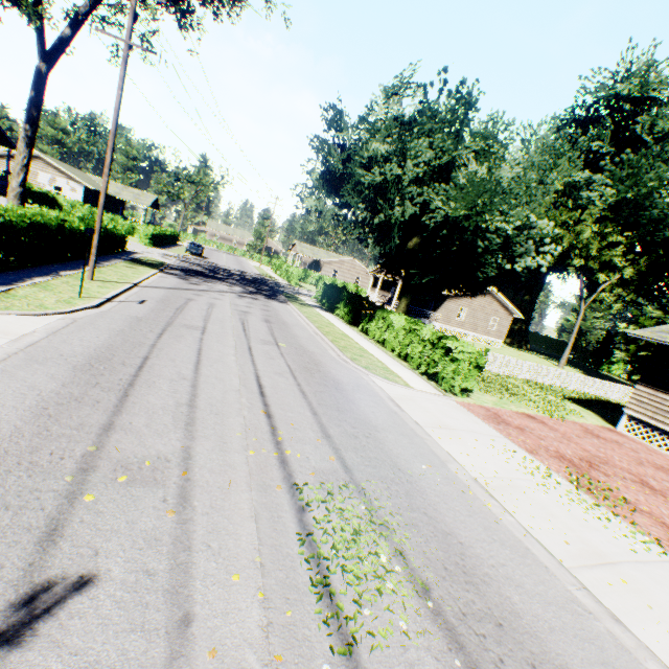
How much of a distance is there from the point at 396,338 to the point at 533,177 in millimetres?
39703

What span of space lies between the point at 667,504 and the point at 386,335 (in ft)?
39.7

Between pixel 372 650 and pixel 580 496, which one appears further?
pixel 580 496

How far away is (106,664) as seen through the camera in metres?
2.54

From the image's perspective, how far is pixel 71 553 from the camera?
325 cm

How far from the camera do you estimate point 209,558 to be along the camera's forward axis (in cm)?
362

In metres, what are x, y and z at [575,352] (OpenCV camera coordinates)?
(46.51, 3.53, 64.56)

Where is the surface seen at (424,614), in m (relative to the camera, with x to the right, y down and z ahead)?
(1.00, 3.11, 3.72)

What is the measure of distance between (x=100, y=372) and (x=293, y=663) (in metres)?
6.22

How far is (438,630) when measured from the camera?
357cm

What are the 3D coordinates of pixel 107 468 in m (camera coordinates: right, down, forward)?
(-3.00, 1.77, 4.42)

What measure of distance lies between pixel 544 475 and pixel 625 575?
3.04m

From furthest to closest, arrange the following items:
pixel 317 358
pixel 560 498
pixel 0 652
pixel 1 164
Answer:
pixel 1 164 > pixel 317 358 > pixel 560 498 > pixel 0 652

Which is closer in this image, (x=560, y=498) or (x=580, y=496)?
(x=560, y=498)

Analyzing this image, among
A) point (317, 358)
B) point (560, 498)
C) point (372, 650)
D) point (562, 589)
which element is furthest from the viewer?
point (317, 358)

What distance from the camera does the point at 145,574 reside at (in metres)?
3.26

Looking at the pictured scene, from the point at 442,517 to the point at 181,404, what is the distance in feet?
16.9

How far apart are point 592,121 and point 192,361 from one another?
6621 cm

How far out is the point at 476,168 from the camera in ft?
58.6

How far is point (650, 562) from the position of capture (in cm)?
593

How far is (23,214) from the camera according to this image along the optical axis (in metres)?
12.6

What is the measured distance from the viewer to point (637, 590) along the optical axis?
16.7 ft

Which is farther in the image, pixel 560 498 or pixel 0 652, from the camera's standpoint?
pixel 560 498
